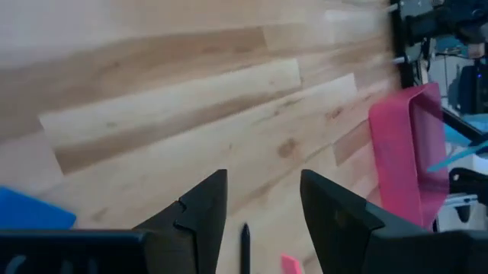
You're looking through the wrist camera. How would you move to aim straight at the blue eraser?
154 mm left and 45 mm down

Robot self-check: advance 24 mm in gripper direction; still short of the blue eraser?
yes

